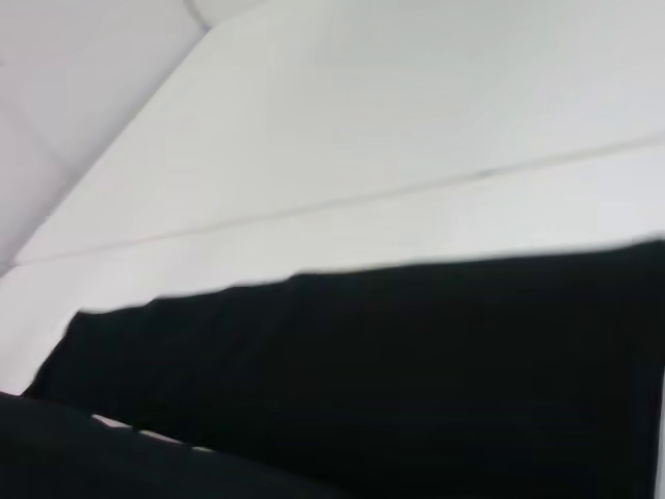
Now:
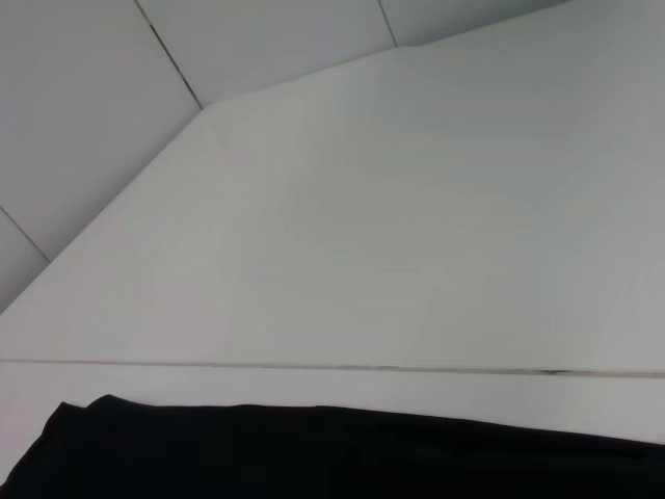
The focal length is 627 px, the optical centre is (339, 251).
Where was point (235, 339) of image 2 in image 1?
[243, 198]
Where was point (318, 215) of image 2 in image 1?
[309, 96]
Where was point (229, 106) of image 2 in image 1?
[232, 24]
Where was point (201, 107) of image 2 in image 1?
[206, 29]
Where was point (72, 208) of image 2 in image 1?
[101, 129]
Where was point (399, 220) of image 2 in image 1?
[375, 86]
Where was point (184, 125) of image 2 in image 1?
[194, 47]
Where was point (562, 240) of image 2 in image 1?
[503, 72]
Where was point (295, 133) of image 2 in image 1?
[290, 35]
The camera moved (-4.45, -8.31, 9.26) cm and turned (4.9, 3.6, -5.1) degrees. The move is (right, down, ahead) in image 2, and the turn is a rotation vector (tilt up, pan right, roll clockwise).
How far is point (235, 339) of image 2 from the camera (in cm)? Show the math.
In image 1: (243, 198)
Lens distortion: small
With the camera's turn undone = (243, 198) rotated by (-4.9, -3.6, 5.1) degrees = (206, 241)
Parallax in y = 241 - 339 = -98 px
Pixels from centre = 241 - 251 = -10 px
Depth = (focal length * move down - pixels from centre * move ahead) / parallax = (627 * (-8.31) - (-10) * 9.26) / (-98) = (-5210.37 - (-92.6)) / (-98) = -5117.77 / (-98) = 52.2 cm
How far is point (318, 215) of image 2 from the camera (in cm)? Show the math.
In image 1: (309, 96)
Lens distortion: small
With the camera's turn undone = (309, 96) rotated by (-4.9, -3.6, 5.1) degrees = (282, 148)
Parallax in y = 148 - 215 = -67 px
Pixels from centre = 148 - 251 = -103 px
Depth = (focal length * move down - pixels from centre * move ahead) / parallax = (627 * (-8.31) - (-103) * 9.26) / (-67) = (-5210.37 - (-953.78)) / (-67) = -4256.59 / (-67) = 63.5 cm
